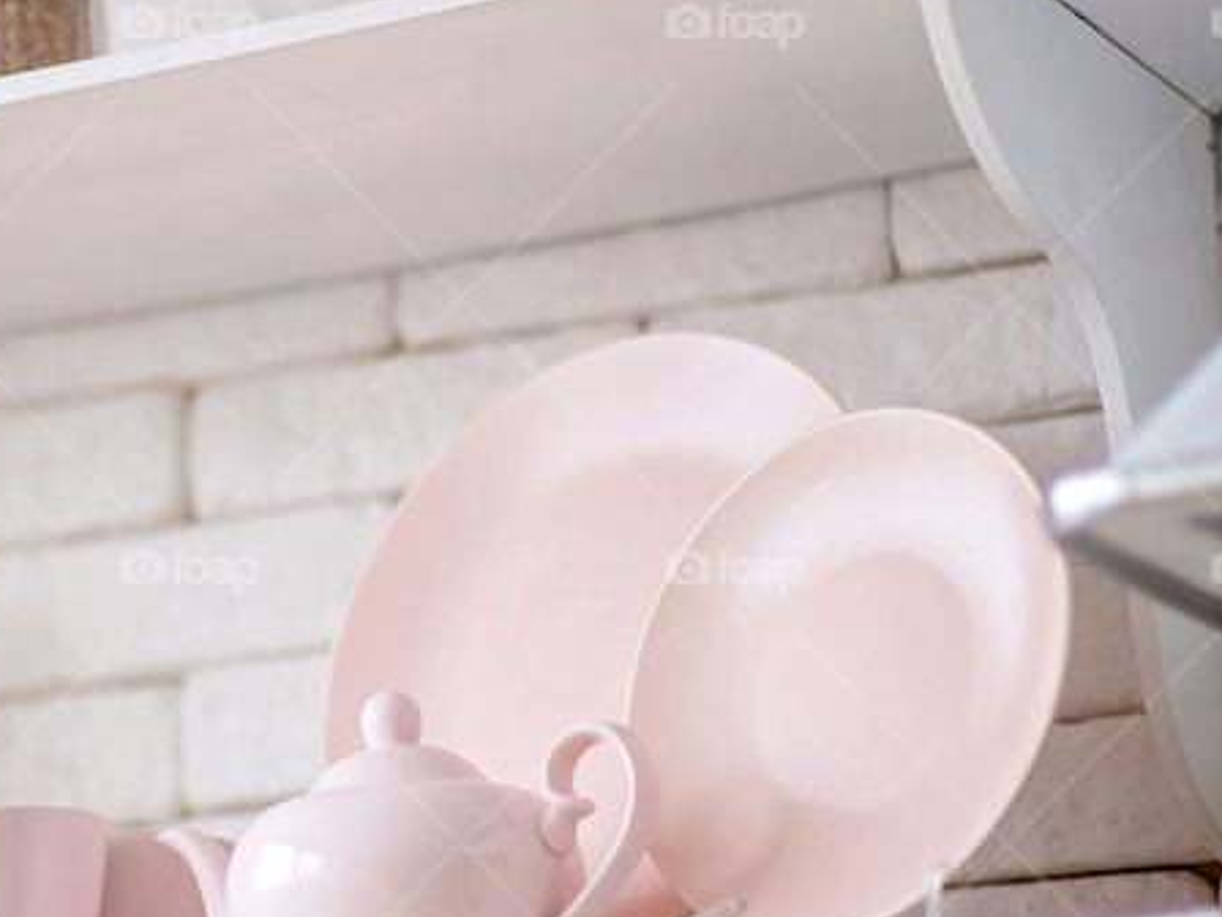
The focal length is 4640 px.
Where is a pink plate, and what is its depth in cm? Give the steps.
Location: (557, 563)
Opposite edges: (454, 749), (688, 339)
Apparent size = √((688 − 454)² + (749 − 339)²) = 472 px
Real size ≈ 17.5 cm
Depth = focal length × real size ÷ apparent size = 4640 × 17.5 ÷ 472 = 172.0 cm
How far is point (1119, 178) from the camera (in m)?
1.640
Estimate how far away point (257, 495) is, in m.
1.868
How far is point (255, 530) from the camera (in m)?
1.867
